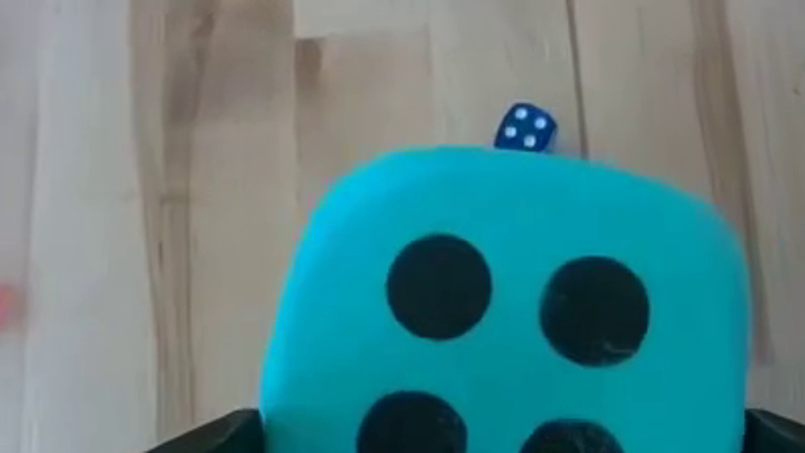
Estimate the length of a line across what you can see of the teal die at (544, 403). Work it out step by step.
Real size ≈ 7.4 cm
Endpoints: (267, 357), (740, 436)
Apparent size = √((740 - 267)² + (436 - 357)²) = 480 px
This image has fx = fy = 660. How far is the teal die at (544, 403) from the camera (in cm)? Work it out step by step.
Depth = focal length × real size / apparent size = 660 × 7.4 / 480 = 10.2 cm
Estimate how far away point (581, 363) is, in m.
0.098
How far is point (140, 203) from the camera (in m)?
0.203
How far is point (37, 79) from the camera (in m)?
0.215
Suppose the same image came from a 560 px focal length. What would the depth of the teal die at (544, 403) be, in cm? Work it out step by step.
Depth = focal length × real size / apparent size = 560 × 7.4 / 480 = 8.6 cm
